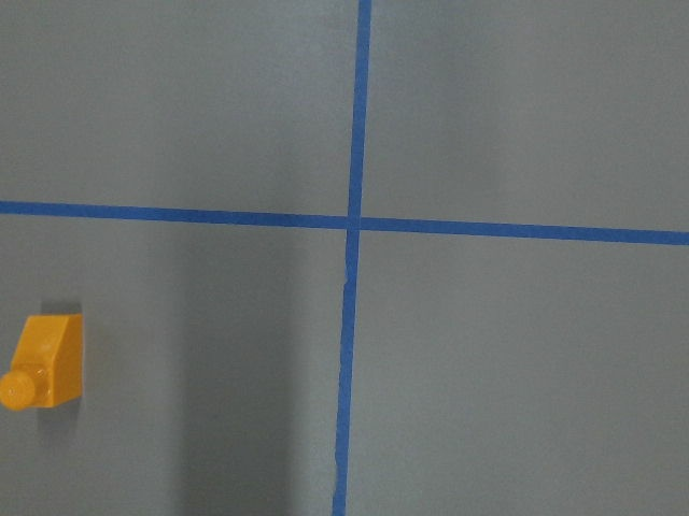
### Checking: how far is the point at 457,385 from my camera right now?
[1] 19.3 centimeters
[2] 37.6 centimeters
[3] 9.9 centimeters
2

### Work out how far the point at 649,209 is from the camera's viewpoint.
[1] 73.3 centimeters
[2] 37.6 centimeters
2

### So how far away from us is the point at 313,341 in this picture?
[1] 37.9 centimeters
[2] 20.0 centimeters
1

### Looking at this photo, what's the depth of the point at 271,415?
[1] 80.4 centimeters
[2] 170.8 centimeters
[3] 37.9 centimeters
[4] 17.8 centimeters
3

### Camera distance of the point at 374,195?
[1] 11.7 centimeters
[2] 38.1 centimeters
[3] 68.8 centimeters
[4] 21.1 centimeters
2

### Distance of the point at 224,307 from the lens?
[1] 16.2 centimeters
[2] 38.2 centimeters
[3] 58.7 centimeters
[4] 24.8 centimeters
2

